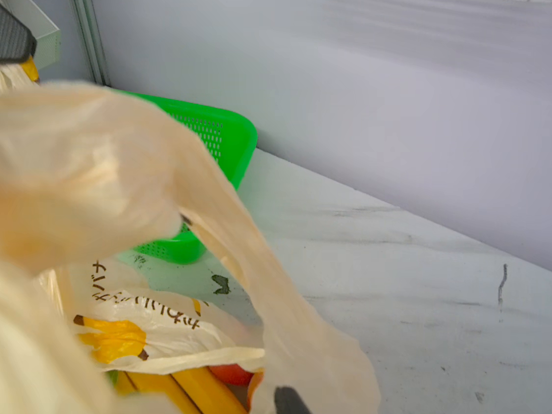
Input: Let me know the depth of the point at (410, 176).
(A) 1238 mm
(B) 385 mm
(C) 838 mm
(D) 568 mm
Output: (D)
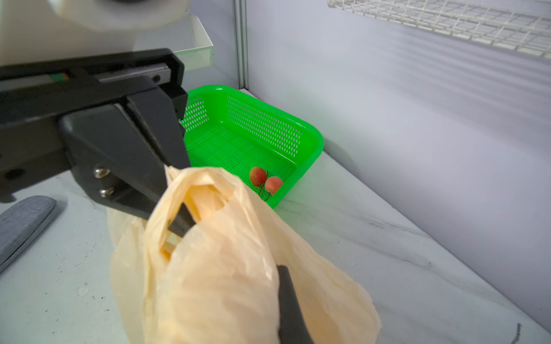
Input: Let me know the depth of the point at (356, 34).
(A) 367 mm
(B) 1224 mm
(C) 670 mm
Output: (A)
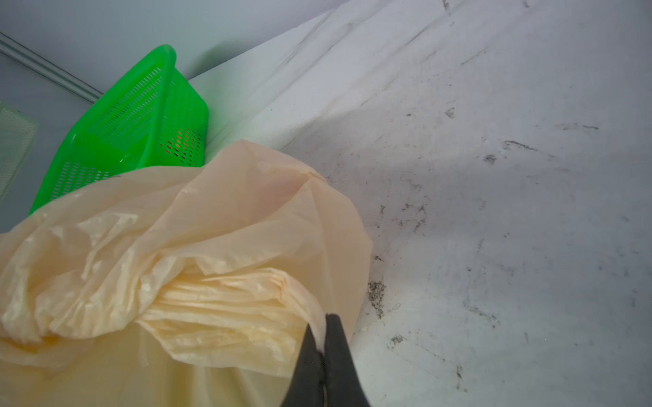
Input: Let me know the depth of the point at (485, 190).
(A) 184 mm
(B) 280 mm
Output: (A)
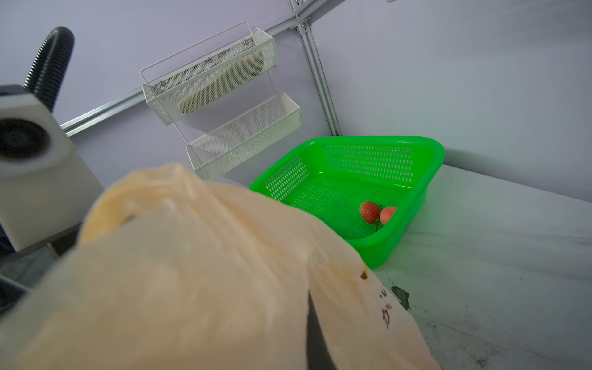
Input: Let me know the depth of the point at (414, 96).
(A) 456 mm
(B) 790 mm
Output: (A)
